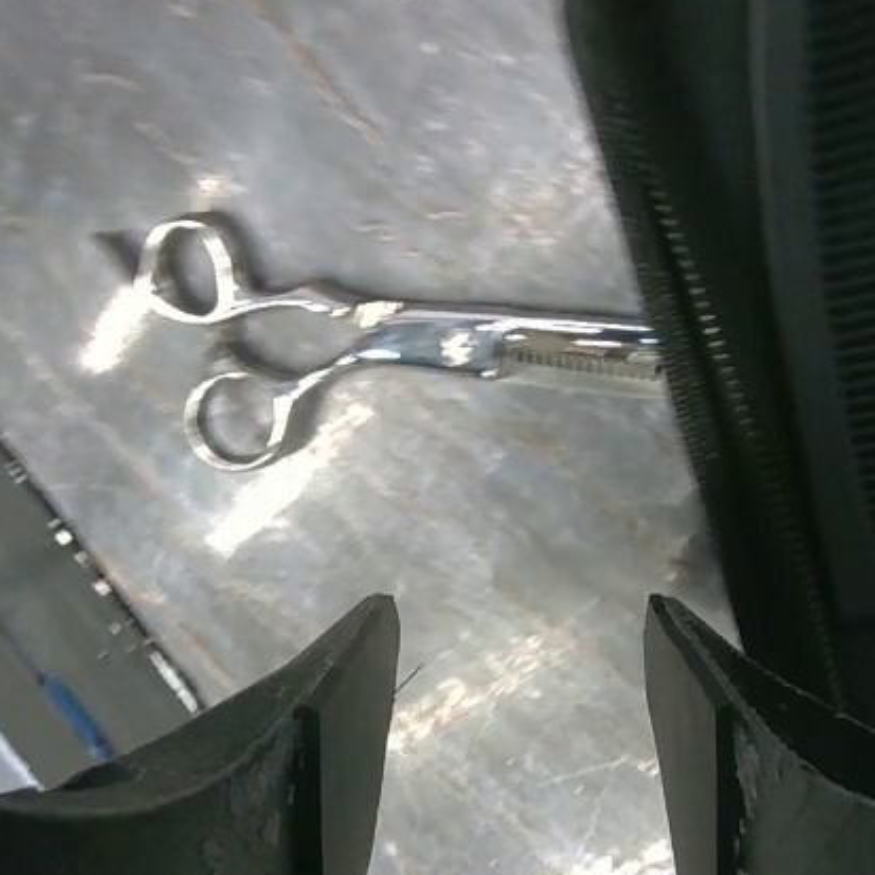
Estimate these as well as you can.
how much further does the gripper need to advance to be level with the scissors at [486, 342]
1.6 inches

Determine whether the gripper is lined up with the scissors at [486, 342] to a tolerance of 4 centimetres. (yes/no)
yes

